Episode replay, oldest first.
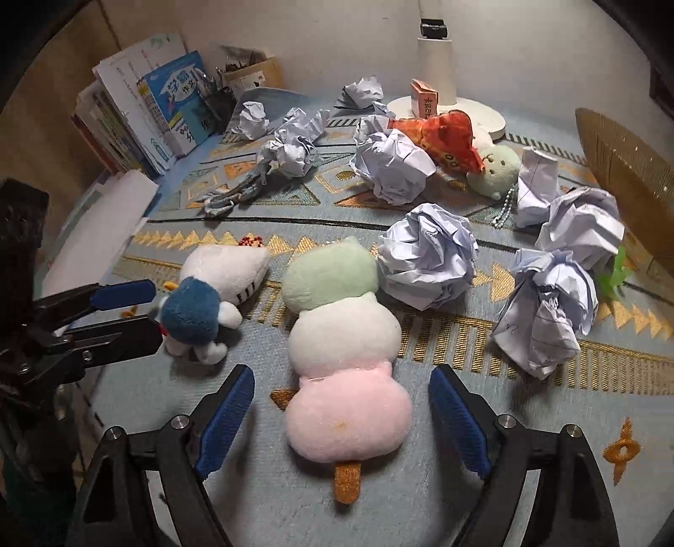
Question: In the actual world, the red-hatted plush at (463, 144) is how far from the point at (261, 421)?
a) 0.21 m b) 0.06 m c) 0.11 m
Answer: a) 0.21 m

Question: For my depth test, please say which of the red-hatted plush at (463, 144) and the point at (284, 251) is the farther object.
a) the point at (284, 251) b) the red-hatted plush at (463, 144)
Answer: a) the point at (284, 251)

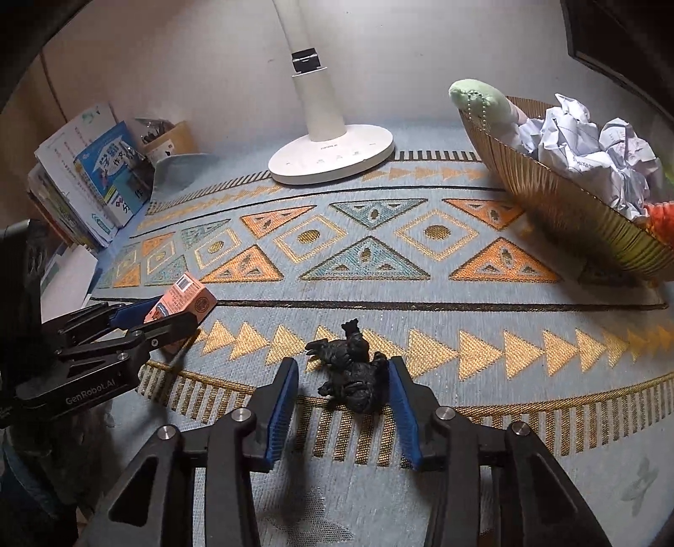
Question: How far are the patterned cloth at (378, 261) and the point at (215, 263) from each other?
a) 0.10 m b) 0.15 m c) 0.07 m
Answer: b) 0.15 m

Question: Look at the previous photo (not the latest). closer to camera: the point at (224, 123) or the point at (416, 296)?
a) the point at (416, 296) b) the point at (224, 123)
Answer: a) the point at (416, 296)

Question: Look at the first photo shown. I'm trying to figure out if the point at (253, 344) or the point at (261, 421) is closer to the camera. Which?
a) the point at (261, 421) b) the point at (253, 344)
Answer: a) the point at (261, 421)

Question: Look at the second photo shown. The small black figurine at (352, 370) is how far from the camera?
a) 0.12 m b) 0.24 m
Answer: a) 0.12 m

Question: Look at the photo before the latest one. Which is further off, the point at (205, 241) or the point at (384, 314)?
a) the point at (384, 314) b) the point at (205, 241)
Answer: b) the point at (205, 241)

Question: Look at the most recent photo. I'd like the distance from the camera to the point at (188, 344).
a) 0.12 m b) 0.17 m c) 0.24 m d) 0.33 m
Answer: b) 0.17 m

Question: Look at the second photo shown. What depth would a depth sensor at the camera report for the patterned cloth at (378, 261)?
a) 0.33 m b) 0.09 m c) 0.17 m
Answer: c) 0.17 m

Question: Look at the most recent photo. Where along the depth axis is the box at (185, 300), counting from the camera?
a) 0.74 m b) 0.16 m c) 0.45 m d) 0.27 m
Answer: b) 0.16 m

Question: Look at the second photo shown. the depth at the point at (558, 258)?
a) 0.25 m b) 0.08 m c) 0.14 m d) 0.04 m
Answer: c) 0.14 m

